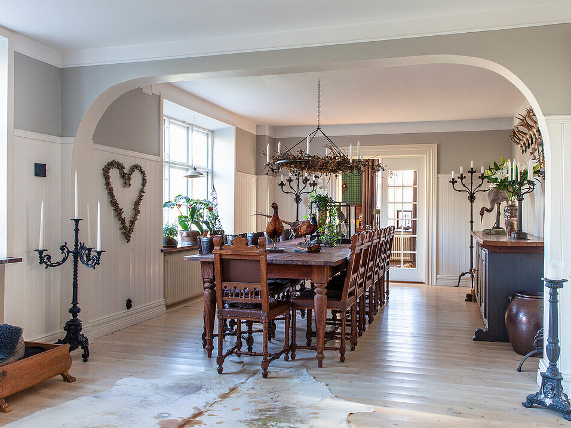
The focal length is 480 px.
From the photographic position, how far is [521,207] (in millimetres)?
4520

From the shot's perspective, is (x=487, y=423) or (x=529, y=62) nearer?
(x=487, y=423)

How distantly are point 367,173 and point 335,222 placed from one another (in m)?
4.59

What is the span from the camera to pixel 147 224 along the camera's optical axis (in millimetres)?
5423

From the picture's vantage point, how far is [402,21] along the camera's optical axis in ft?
11.1

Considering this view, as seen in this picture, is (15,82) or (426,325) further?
(426,325)

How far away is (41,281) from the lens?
4028 millimetres

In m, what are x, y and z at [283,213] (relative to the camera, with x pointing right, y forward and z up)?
(-0.04, 8.50, 0.01)

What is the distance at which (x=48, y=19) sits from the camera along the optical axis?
3.51 metres

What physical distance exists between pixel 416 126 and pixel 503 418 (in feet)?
18.9

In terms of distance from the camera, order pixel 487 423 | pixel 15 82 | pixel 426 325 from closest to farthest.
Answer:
1. pixel 487 423
2. pixel 15 82
3. pixel 426 325

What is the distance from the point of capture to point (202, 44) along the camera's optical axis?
386 centimetres

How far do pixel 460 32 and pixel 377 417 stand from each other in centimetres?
259

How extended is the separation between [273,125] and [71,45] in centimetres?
460

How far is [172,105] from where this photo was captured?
592cm

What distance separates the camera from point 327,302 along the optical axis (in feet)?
12.3

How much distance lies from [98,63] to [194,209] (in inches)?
103

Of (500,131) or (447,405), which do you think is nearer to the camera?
(447,405)

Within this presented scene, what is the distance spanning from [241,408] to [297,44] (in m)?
2.60

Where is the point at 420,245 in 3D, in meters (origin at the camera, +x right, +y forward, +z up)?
(2.26, 7.96, -0.53)

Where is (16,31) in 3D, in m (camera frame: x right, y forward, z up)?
(-2.08, 3.75, 1.41)

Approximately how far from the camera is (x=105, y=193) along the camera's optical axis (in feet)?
15.5

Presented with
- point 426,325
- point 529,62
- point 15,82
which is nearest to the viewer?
point 529,62
